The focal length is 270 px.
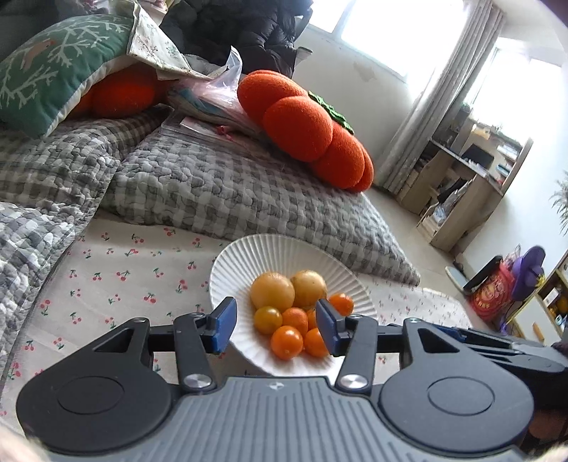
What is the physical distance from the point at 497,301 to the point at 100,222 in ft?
6.12

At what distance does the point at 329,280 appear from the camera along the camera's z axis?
357 millimetres

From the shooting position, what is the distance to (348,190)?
1.821ft

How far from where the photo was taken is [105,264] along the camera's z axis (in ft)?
0.85

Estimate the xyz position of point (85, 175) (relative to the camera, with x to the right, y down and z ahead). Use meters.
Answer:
(-0.243, -0.088, 0.268)

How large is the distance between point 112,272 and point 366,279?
38.3 cm

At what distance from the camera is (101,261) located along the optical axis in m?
0.26

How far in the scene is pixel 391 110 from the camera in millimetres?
2023

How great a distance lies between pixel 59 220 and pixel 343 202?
45.9 centimetres

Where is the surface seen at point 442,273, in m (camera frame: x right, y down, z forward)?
(1.129, 0.201, 1.525)

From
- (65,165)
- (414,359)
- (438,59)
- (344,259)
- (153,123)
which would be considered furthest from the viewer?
(438,59)

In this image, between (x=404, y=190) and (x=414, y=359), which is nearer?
(x=414, y=359)

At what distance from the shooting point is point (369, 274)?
45.8 cm

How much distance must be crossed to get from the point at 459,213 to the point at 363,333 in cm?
209.4

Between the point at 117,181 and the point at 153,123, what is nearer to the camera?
the point at 117,181

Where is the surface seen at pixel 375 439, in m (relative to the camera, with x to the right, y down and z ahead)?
(0.020, 0.038, 0.039)

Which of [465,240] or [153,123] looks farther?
[465,240]

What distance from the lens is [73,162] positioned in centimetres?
26.3

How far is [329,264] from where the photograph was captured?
1.209 ft

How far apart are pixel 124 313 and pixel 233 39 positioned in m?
1.09

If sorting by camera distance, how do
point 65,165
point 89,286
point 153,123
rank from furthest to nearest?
point 153,123, point 65,165, point 89,286

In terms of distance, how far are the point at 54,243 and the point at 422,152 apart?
8.554 ft

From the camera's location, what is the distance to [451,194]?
163.2cm
